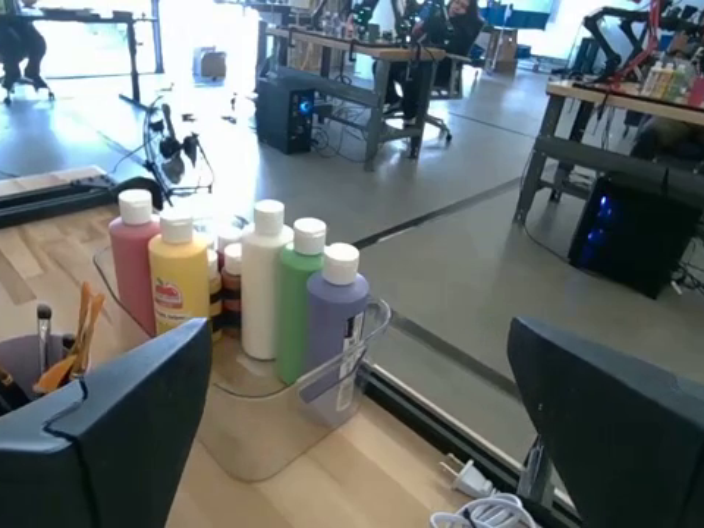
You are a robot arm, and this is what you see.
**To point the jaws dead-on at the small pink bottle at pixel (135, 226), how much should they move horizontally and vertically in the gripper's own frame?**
Left by 18.0 cm and down by 6.3 cm

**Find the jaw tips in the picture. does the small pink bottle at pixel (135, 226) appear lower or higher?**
Higher

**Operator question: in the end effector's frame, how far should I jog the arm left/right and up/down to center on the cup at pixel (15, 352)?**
Left by 21.3 cm and down by 10.7 cm

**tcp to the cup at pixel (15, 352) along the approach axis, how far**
16.9 cm

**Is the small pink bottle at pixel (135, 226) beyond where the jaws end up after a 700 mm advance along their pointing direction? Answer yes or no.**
No

